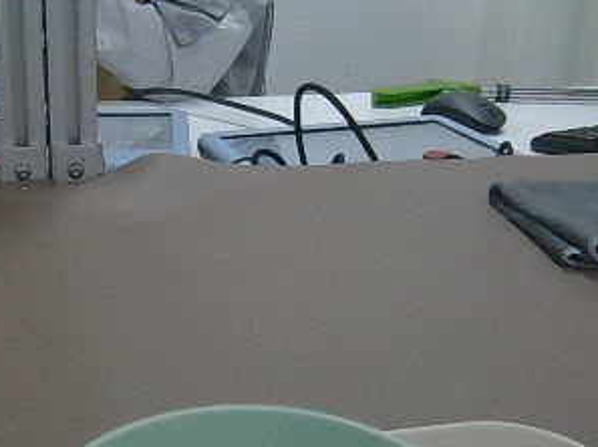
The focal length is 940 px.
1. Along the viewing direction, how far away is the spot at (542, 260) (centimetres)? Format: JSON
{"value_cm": 51.2}
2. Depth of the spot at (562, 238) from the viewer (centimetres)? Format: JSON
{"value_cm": 52.1}
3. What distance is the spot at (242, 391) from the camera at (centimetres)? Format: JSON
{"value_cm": 35.7}
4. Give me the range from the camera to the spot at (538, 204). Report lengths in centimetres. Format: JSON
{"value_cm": 56.0}
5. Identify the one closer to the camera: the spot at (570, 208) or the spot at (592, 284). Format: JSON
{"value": "spot at (592, 284)"}
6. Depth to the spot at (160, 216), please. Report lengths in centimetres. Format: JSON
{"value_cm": 54.0}
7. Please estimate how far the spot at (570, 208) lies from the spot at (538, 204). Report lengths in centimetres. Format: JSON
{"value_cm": 1.8}
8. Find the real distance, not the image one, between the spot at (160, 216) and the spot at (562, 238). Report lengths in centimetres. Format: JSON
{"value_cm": 21.9}
